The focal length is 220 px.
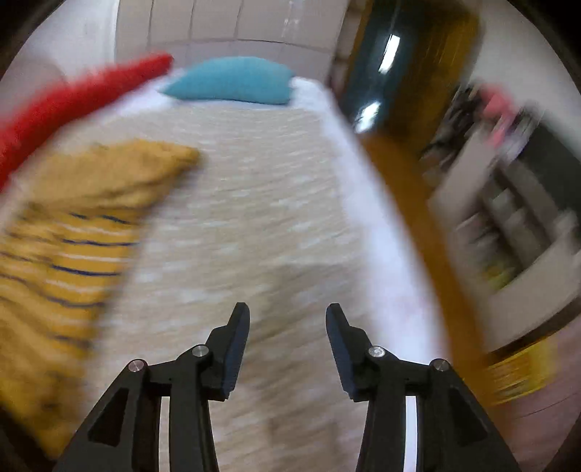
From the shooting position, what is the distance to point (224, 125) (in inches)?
16.33

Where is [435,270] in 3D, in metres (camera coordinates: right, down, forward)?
(0.855, 0.127, 1.076)

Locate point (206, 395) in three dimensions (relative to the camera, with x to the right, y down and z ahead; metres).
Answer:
(-0.028, 0.052, 0.062)

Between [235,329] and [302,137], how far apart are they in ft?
1.41

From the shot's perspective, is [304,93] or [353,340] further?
[304,93]

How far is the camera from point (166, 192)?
0.26 metres

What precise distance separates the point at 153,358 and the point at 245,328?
0.377 ft

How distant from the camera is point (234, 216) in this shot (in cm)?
26.2

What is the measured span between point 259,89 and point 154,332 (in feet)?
2.07

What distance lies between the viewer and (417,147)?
6.796 ft

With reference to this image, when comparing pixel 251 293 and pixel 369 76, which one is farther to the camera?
pixel 369 76

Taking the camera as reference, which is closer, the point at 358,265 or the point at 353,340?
the point at 353,340

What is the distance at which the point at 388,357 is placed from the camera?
0.230ft

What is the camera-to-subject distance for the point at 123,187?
17.6 centimetres

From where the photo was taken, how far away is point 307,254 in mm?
245

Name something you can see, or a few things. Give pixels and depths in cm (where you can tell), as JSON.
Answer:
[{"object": "garment", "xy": [65, 254]}, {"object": "teal pillow", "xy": [232, 82], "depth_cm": 49.4}]

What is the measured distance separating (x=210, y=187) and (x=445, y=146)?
2313 mm

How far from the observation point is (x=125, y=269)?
7.43 inches
